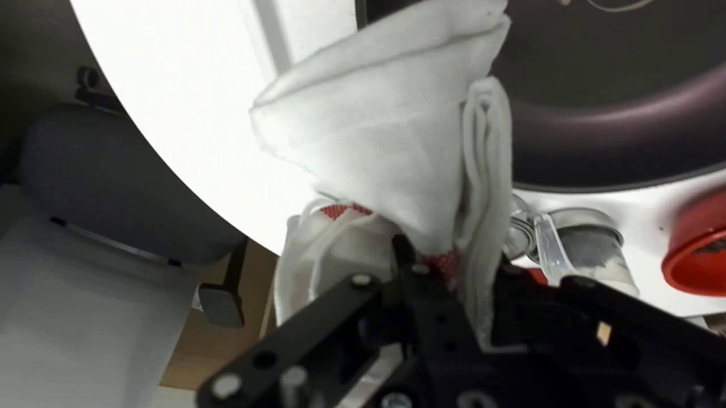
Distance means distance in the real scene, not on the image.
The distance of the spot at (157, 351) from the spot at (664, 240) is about 126 centimeters.
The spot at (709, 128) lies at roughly 30 centimeters from the camera.
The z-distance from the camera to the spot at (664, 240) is 48 centimeters.
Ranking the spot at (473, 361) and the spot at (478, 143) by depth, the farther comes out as the spot at (478, 143).
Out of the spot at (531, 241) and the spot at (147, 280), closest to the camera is the spot at (531, 241).
